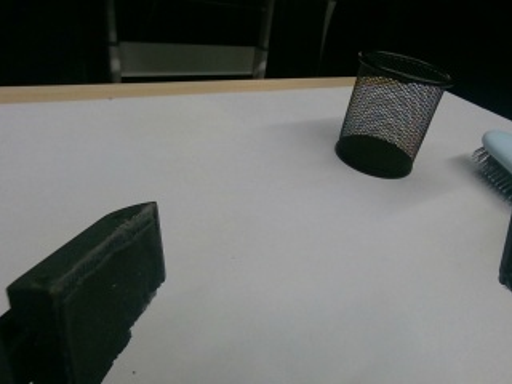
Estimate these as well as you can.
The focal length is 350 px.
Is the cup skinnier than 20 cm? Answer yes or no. yes
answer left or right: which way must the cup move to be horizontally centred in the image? left
